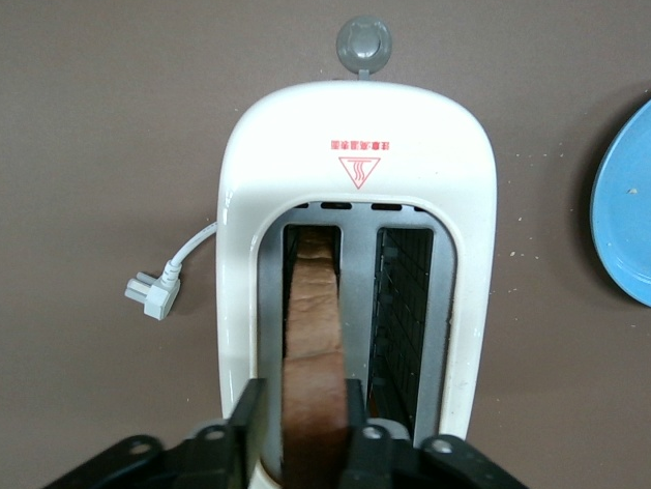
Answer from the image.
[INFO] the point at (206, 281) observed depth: 34.5 cm
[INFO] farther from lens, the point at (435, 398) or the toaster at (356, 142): the point at (435, 398)
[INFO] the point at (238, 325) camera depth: 18.2 cm
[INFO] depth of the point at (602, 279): 35.4 cm
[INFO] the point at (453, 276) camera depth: 18.1 cm
